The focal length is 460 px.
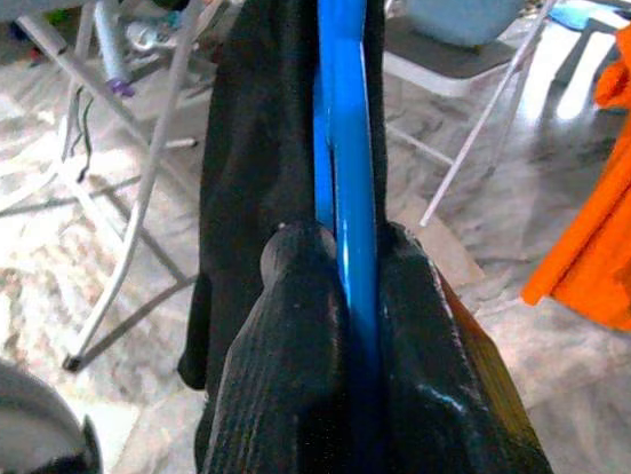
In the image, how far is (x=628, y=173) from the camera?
2.447 ft

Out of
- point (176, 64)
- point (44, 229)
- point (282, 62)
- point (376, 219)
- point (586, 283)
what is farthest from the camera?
point (44, 229)

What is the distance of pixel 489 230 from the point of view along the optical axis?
1.217 m

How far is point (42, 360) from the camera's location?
0.907m

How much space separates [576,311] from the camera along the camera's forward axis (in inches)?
41.47

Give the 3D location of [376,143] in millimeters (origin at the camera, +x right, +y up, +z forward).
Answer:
(11, 17, 85)

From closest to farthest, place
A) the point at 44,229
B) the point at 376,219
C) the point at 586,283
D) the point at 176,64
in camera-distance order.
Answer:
the point at 376,219 < the point at 176,64 < the point at 586,283 < the point at 44,229

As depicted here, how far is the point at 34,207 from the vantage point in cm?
118.4

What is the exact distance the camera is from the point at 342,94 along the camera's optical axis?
8.1 centimetres

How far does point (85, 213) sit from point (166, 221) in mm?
213

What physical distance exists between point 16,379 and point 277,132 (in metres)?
0.398

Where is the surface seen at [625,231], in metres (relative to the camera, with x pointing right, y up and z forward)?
(0.548, 0.009, 0.813)

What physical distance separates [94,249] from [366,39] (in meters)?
1.147

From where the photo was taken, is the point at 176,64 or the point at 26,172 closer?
the point at 176,64

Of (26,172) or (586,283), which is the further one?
(26,172)

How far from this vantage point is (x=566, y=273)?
0.943 metres

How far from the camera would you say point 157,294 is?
1.017m

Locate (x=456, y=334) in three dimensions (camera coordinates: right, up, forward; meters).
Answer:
(0.019, -0.013, 0.063)

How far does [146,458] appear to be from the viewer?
0.800 meters

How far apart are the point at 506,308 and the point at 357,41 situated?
1069mm

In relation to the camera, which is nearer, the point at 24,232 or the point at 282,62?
the point at 282,62

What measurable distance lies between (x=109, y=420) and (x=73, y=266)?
39.2 cm

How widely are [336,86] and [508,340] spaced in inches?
40.25
